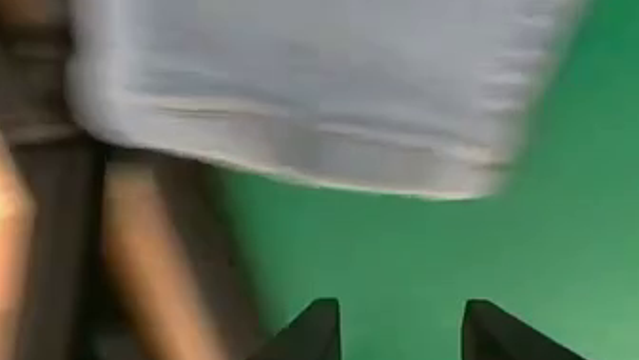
Find the real distance, not the image one, between the spot at pixel (x=297, y=351) and the spot at pixel (x=617, y=107). (Unit: m) Leave out the unit. 0.147
Find the real distance, not the image one, between the spot at pixel (x=463, y=96) and the spot at pixel (x=413, y=155). (Unit: m) Leave out the unit. 0.024
Find the real distance, not the image one, between the spot at pixel (x=295, y=279) and the spot at pixel (x=381, y=197). (Unit: m) Leave out the unit. 0.050
How far does the camera sit from the spot at pixel (x=413, y=155), in m? Leave out the unit. 0.201
Taking 0.087 meters as the threshold, is the spot at pixel (x=381, y=197) beyond it from the camera? True or false? true
What's the depth to the spot at pixel (x=223, y=39), in m? Leave out the unit. 0.185
